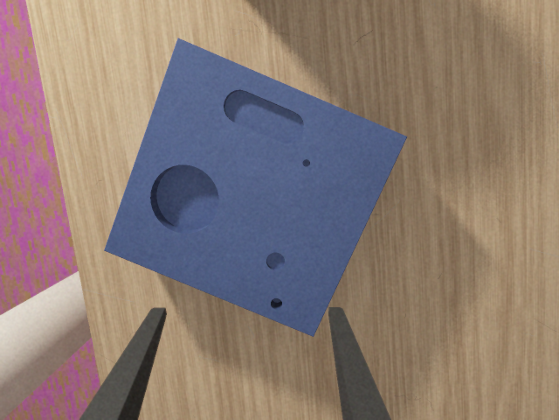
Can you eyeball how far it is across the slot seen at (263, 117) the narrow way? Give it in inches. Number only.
0.8

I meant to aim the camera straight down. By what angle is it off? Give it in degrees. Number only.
9

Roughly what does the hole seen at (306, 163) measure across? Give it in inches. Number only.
0.2

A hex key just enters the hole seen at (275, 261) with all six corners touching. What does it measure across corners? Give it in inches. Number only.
0.5

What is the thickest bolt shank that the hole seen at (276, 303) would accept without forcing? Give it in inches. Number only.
0.3

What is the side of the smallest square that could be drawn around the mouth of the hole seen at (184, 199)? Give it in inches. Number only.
1.8

